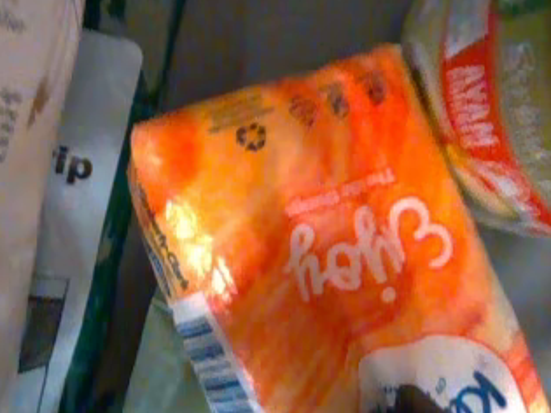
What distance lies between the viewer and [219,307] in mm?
87

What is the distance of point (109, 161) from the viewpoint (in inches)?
4.40

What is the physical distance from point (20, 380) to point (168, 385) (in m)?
0.027

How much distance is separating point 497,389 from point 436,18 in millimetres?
67

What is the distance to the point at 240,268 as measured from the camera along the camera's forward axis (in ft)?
0.290

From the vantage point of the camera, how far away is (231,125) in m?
0.091

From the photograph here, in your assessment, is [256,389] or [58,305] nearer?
[256,389]

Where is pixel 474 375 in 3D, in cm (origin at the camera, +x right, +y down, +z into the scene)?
(3.4, 2.9, 9.8)

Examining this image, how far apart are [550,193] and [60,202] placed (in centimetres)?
8.5

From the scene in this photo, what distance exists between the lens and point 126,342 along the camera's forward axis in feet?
0.384

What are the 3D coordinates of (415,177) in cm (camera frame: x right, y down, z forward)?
(2.4, -0.5, 9.9)

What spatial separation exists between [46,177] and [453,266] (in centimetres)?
7.4

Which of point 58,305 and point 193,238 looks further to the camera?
point 58,305

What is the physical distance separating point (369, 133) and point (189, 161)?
3.1cm

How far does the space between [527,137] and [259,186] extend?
41mm

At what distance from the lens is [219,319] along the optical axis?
87mm

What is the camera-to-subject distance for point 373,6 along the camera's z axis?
126mm

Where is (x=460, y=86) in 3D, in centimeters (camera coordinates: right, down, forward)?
(3.1, -2.0, 9.6)

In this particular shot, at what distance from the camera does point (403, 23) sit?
0.125 m

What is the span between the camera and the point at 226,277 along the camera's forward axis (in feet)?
0.288

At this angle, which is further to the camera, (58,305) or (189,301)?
(58,305)
